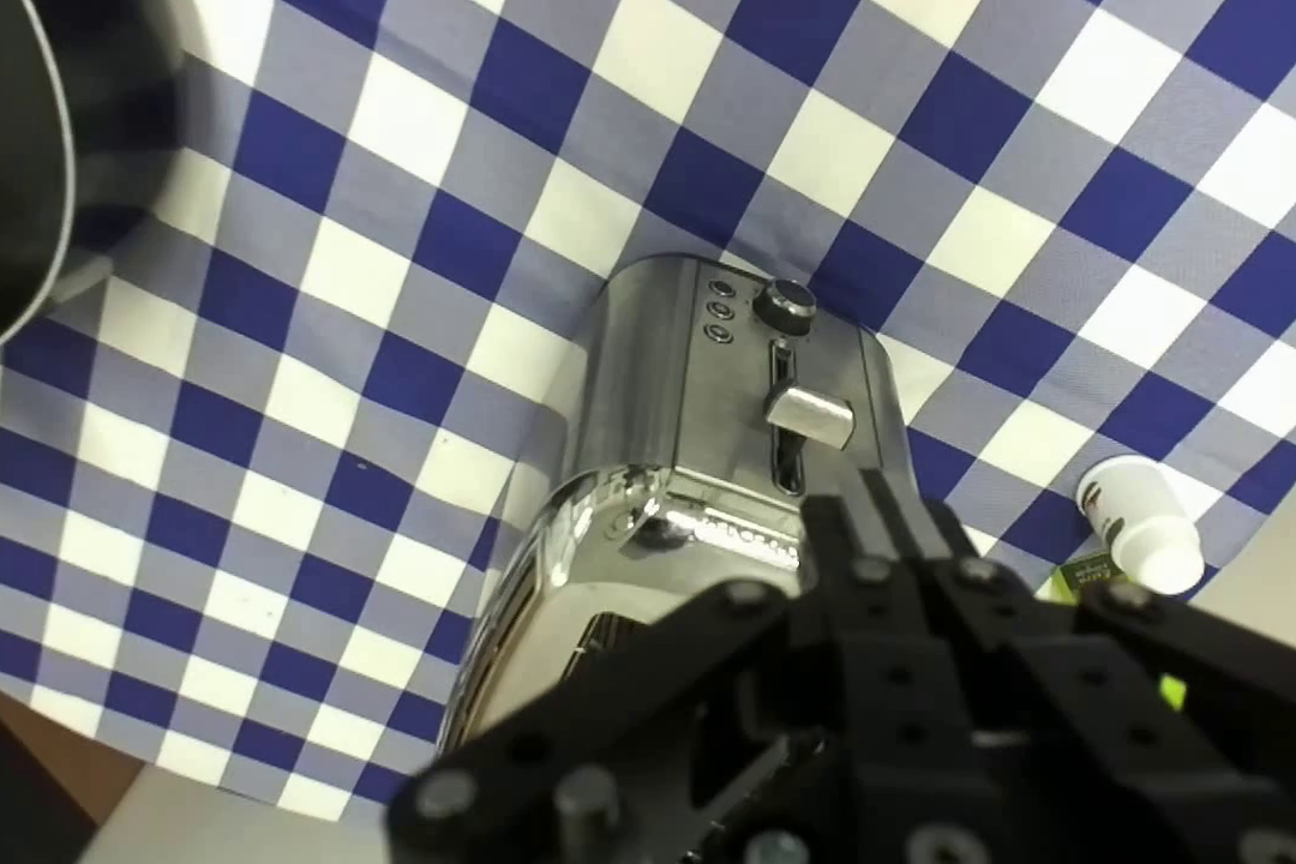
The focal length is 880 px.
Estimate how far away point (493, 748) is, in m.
0.091
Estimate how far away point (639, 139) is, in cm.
38.3
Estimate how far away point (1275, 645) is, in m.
0.109
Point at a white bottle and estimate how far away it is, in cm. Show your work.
Pixel: (1137, 517)
Endpoints: (1102, 547), (1184, 506)
Size in the image = sqrt((1184 - 1102)^2 + (547 - 506)^2) = 92 px
True size ≈ 4.2 cm
Distance = focal length * true size / size in the image = 880 * 4.2 / 92 = 40.2 cm
